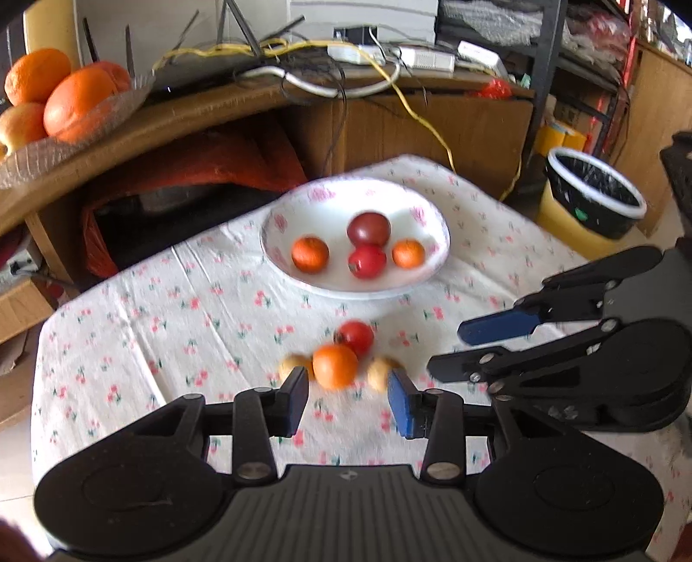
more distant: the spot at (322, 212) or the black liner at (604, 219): black liner at (604, 219)
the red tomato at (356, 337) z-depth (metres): 0.228
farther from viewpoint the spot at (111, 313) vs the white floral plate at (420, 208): white floral plate at (420, 208)
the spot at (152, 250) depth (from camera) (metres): 0.363
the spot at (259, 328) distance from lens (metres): 0.255
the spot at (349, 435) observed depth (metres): 0.200
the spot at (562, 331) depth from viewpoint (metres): 0.254
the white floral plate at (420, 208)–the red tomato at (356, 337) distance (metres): 0.175
